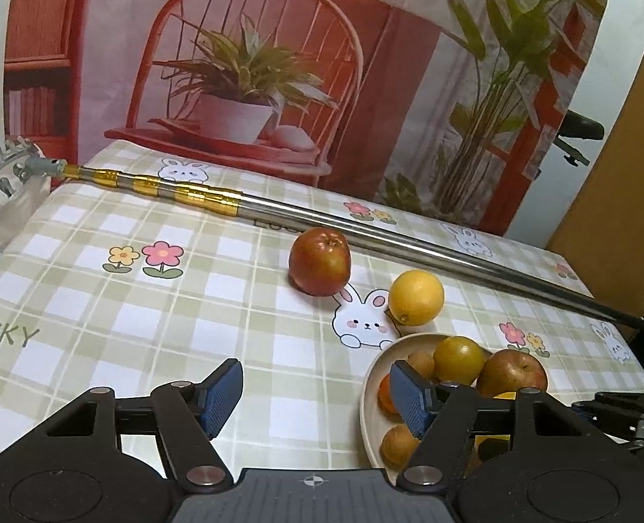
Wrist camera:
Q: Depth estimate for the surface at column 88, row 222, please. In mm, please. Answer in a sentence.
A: The surface at column 88, row 222 sits 339 millimeters from the camera.
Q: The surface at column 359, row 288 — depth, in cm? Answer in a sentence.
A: Along the camera's viewing axis, the surface at column 359, row 288 is 39.3 centimeters out.
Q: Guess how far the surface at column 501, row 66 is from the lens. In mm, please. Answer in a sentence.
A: The z-distance from the camera to the surface at column 501, row 66 is 631 millimeters.
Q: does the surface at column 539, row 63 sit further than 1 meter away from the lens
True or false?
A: false
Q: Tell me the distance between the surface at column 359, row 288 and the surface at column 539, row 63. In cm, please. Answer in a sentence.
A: The direct distance between the surface at column 359, row 288 and the surface at column 539, row 63 works out to 68.6 centimeters.
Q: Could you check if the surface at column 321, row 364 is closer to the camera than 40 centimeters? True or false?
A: true
